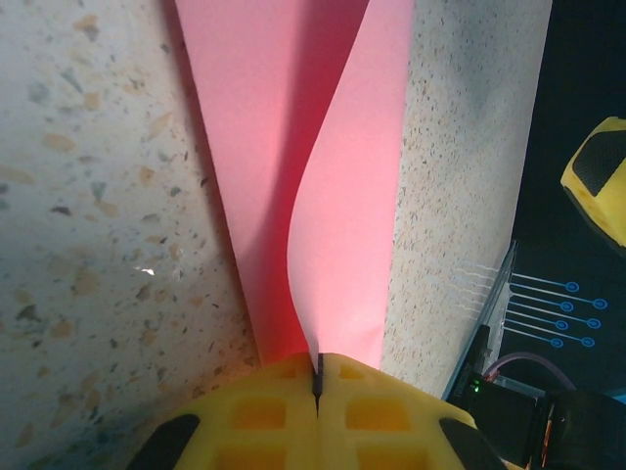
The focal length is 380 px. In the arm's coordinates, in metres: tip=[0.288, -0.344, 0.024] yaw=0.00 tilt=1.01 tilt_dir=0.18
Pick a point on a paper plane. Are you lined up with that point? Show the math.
Paper plane: pixel (342, 166)
Where the gripper would land if lowered vertically: (285, 360)
Error right in the image ≈ 0.029 m
Error up in the image ≈ 0.046 m
Image right, in the arm's axes = (cos(yaw), sin(yaw)) = (cos(0.00), sin(0.00)) = (1.000, 0.000)
Image up, in the arm's axes = (-sin(yaw), cos(yaw)) = (0.000, 1.000)
Move = error right × image right + error up × image up = 0.029 × (1.000, 0.000) + 0.046 × (0.000, 1.000) = (0.029, 0.046) m
New position = tip + move = (0.288, -0.344) + (0.029, 0.046) = (0.317, -0.298) m
Length of the move = √(0.029² + 0.046²) = 0.054 m
Lined up (within 0.02 m)? 0.054 ≥ 0.02, so no
